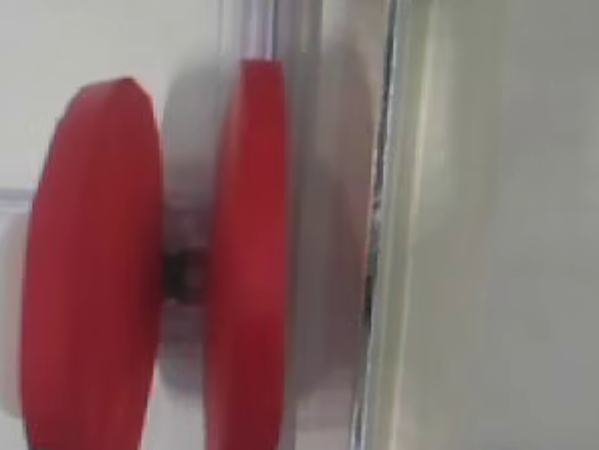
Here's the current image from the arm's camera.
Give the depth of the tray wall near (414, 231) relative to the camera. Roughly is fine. Approx. 9 inches
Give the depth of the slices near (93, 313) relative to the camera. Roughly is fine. Approx. 6 inches
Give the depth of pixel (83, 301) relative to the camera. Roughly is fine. Approx. 6 inches
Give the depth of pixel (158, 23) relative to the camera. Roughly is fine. Approx. 9 inches
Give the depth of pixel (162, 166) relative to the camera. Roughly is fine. Approx. 8 inches
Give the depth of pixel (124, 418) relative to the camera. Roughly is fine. Approx. 7 inches
